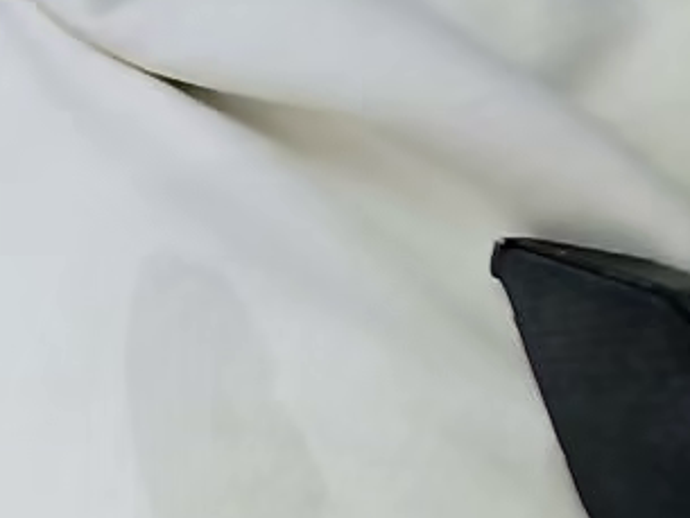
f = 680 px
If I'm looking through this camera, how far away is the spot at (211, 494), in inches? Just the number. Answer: 4.8
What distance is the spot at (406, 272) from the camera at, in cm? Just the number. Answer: 12.0
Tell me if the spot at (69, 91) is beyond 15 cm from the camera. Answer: Yes.
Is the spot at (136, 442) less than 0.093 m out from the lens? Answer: No.
